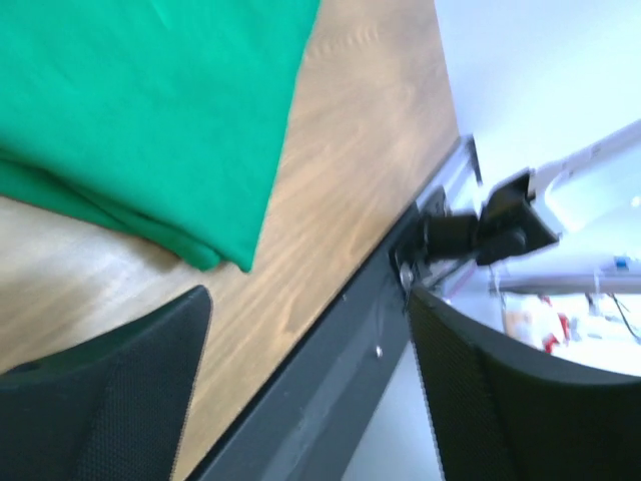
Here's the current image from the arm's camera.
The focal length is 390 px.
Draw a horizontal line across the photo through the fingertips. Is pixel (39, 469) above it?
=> No.
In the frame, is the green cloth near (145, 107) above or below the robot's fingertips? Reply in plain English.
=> In the frame, the green cloth near (145, 107) is above the robot's fingertips.
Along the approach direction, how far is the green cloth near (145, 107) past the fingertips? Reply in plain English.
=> It's 9.2 cm.
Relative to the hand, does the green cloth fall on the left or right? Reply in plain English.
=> Looks like left.
